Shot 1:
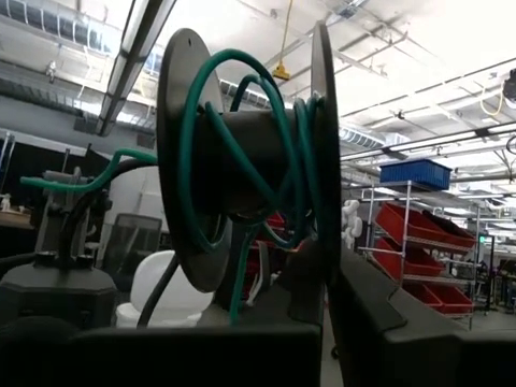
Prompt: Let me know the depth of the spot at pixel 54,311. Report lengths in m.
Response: 0.21

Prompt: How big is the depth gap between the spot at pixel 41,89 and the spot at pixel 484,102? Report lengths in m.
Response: 1.02

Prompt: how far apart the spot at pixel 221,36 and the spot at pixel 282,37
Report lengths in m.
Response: 0.64

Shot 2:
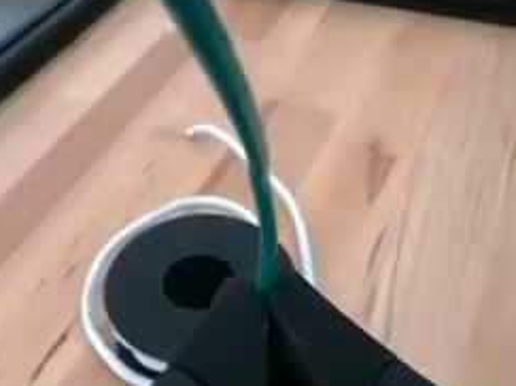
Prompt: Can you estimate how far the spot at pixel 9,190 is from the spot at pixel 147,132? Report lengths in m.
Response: 0.08

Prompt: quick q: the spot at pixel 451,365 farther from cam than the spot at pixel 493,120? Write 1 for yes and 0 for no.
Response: 0

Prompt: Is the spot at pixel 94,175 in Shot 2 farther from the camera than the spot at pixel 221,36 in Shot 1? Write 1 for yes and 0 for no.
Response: 0

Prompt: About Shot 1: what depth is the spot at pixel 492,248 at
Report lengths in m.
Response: 5.06

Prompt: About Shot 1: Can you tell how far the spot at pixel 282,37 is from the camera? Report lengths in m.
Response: 3.47

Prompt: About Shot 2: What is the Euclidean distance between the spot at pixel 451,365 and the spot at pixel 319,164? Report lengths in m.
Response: 0.12

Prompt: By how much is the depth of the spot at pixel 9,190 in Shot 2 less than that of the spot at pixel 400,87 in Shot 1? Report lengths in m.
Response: 3.61

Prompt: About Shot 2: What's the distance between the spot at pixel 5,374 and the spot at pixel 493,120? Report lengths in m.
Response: 0.27

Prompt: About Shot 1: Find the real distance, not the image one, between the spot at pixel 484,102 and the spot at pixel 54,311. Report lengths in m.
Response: 4.58

